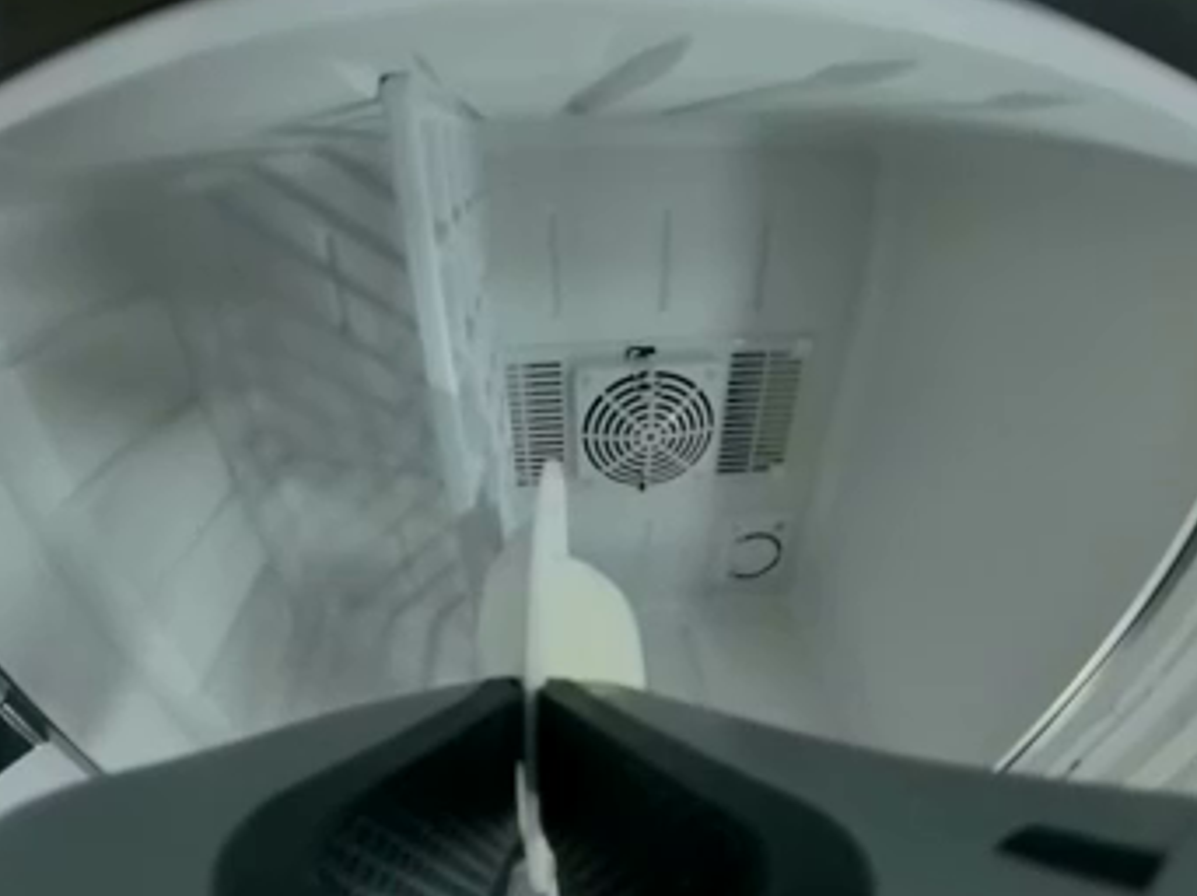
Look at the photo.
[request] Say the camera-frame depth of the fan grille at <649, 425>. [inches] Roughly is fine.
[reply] 12 inches.
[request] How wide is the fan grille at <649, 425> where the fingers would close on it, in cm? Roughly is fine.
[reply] 8 centimetres.
